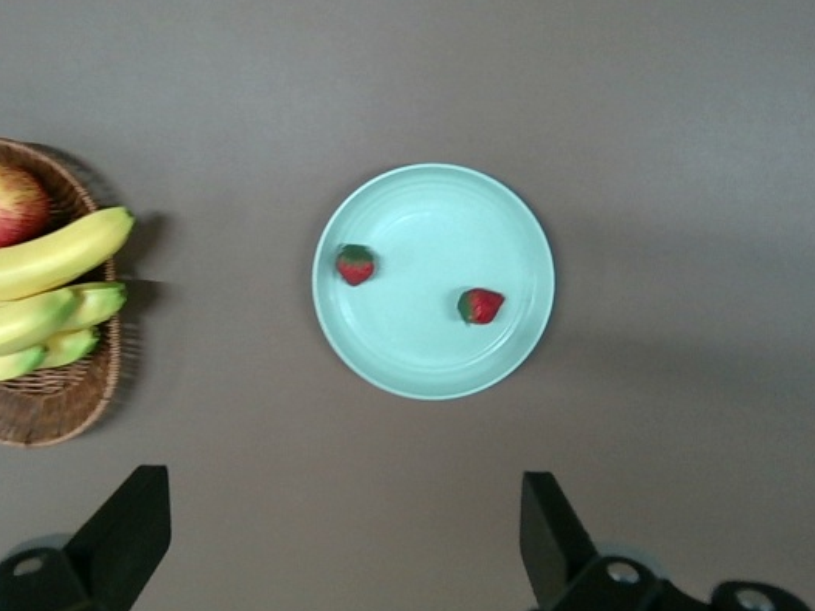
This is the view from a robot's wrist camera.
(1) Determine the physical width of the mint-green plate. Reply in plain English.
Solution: It measures about 0.202 m.
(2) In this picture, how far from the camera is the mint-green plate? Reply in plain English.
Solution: Approximately 0.511 m.
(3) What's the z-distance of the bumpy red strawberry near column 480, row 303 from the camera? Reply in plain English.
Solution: 0.497 m from the camera.
